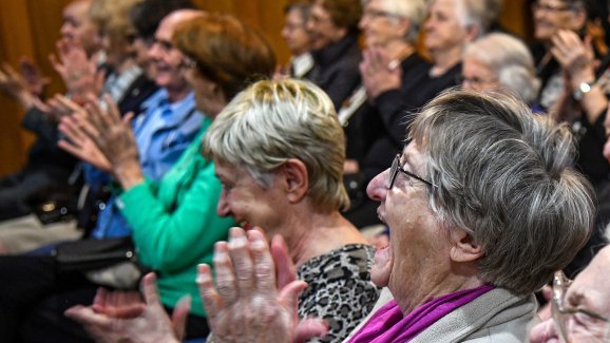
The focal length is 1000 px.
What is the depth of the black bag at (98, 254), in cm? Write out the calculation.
Opposite edges: (54, 259), (133, 246)
True size ≈ 26.1 cm
Size in the image = √((133 - 54)² + (259 - 246)²) = 80 px
Distance from the camera = focal length × true size / size in the image = 1000 × 26.1 / 80 = 326.2 cm
